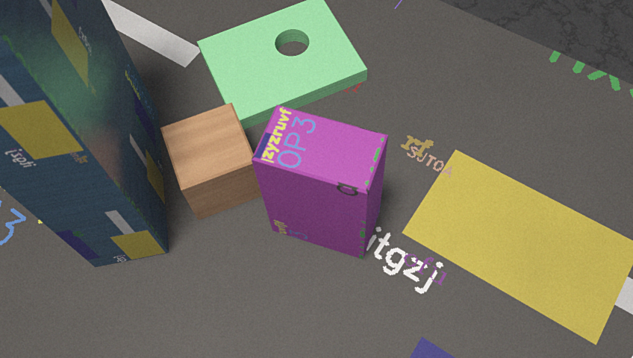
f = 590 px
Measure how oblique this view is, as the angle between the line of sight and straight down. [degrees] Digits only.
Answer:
27
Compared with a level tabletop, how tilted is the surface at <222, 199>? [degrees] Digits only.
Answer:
90
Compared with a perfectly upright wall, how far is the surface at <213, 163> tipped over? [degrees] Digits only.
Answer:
90
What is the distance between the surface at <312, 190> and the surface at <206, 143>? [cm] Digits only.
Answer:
6
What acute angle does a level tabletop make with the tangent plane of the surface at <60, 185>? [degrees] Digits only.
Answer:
90
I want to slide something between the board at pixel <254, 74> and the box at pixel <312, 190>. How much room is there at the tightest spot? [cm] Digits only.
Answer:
4
